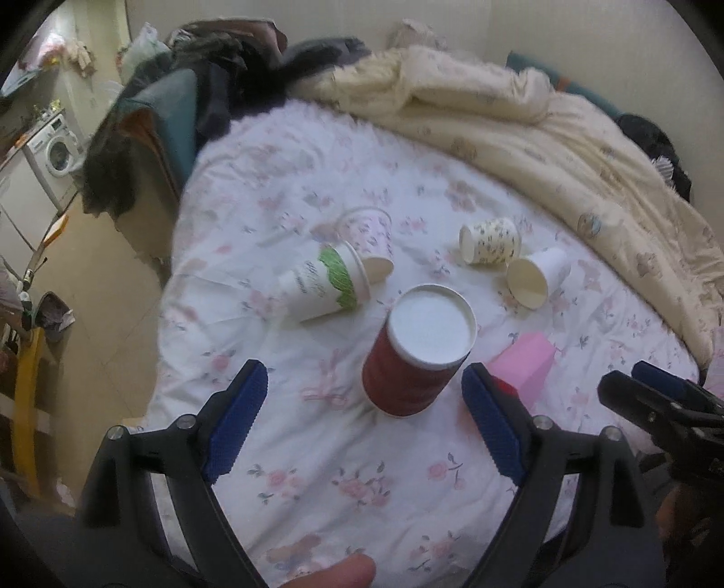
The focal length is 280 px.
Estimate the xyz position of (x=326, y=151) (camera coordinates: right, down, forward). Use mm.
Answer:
(-73, -271, 495)

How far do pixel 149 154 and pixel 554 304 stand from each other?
2.271 feet

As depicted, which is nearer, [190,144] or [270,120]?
[190,144]

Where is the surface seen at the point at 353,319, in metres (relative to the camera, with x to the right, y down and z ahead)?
(-0.011, 0.032, 0.305)

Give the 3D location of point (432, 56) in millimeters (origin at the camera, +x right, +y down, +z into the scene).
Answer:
(158, -538, 459)

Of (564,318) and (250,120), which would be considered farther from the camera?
(250,120)

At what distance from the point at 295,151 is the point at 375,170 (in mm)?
170

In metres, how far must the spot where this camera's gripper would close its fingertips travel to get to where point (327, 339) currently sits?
0.17

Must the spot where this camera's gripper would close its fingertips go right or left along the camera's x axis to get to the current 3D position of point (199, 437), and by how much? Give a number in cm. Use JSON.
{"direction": "left", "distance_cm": 4.8}

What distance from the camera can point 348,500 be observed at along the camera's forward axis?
0.643 feet

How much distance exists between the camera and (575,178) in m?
0.42

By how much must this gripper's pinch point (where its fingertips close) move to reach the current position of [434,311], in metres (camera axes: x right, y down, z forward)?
(0.047, -0.021, 0.047)

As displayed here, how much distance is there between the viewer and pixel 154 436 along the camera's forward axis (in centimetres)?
5.8

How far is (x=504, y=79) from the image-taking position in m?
0.45

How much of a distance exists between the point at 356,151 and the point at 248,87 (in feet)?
1.78

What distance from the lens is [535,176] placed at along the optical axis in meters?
0.41

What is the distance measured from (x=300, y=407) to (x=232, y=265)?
183 millimetres

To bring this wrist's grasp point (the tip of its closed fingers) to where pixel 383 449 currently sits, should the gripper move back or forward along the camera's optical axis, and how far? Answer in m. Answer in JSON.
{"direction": "forward", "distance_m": 0.100}

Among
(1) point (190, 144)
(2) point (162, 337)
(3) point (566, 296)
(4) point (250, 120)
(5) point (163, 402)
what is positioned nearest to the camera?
(5) point (163, 402)

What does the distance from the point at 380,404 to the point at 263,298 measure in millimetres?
178

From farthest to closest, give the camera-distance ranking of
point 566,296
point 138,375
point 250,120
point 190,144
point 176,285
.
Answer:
1. point 138,375
2. point 250,120
3. point 190,144
4. point 566,296
5. point 176,285

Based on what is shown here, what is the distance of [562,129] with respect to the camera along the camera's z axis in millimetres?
519

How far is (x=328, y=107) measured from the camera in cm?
64.7

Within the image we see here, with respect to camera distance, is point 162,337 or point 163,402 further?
point 162,337

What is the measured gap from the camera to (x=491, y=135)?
454 millimetres

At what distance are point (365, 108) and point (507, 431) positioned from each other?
2.260 feet

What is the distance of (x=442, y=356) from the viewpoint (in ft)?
0.53
